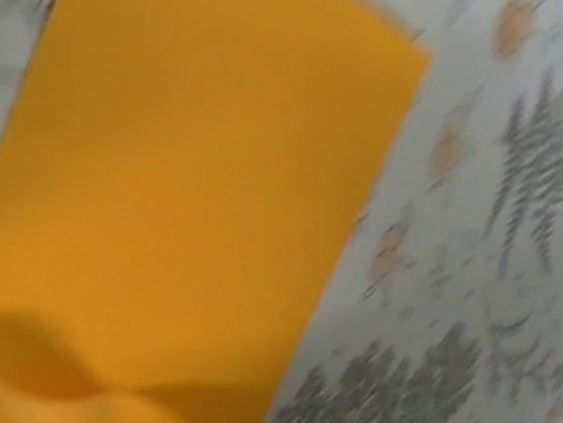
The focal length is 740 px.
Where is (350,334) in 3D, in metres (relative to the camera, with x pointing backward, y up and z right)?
(-0.217, -0.036, 0.020)

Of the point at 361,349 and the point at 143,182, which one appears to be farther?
the point at 361,349

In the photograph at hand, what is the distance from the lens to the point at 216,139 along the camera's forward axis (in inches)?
6.03

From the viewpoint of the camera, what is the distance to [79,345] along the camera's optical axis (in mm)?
143

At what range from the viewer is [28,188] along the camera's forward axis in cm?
12.5

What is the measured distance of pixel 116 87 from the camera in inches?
5.19

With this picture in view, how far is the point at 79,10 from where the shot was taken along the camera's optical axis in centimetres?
12.2

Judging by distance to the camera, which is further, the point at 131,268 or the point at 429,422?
the point at 429,422

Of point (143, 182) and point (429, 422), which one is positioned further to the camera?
point (429, 422)

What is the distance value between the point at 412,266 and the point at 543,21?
3.48 inches

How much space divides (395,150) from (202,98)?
0.241 feet

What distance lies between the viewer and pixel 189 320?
0.539 feet

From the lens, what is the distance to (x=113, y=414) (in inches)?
5.97

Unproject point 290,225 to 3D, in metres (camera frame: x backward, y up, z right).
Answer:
(-0.180, -0.003, 0.002)

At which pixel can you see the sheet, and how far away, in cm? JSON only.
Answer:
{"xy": [186, 204], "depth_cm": 15.3}

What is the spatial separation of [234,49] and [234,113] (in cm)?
1.3

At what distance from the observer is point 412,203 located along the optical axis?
0.718 feet

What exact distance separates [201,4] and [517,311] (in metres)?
0.210
